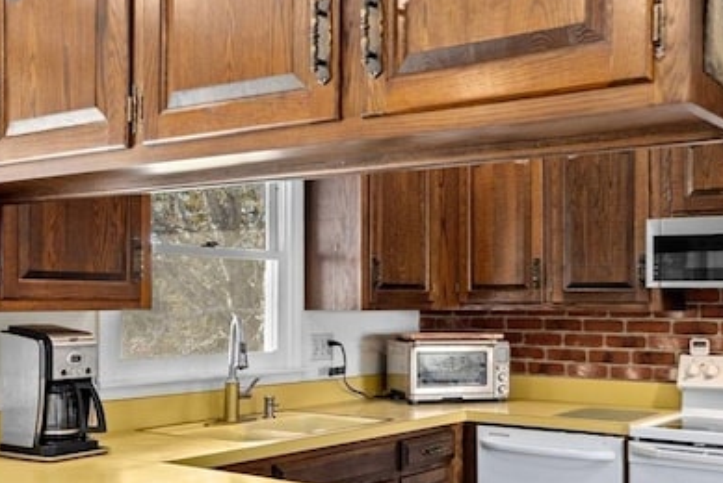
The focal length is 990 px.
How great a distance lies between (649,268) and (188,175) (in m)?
2.21

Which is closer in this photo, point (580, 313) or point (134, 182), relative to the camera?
point (134, 182)

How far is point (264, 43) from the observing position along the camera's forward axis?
1.79 m

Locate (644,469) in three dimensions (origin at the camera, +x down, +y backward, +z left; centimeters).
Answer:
(80, -346, -99)

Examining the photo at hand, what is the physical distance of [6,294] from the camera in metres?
2.65

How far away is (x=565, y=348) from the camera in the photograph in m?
4.36

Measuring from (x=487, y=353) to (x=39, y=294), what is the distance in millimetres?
2093

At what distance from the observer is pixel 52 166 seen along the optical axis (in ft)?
6.92

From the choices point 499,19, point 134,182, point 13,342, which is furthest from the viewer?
point 13,342

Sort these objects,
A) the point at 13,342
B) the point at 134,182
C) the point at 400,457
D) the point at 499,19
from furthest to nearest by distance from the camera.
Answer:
the point at 400,457 → the point at 13,342 → the point at 134,182 → the point at 499,19

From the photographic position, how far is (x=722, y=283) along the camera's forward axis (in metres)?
3.63

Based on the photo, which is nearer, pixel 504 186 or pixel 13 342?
pixel 13 342

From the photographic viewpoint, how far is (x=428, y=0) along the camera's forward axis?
5.24ft

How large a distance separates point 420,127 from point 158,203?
2001mm

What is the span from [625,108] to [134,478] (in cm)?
156

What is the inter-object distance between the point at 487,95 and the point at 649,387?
9.54ft

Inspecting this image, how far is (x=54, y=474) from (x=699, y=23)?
1.86 meters

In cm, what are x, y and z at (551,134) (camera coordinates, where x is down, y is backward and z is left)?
(-17, -163, -31)

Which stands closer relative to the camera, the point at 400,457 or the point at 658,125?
the point at 658,125

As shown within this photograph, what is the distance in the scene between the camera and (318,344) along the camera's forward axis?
4054mm

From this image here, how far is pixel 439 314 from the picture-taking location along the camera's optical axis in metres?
4.71

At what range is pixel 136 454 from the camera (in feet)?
9.10

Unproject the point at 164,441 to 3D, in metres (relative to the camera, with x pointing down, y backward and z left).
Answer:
(0.61, -3.01, 0.60)
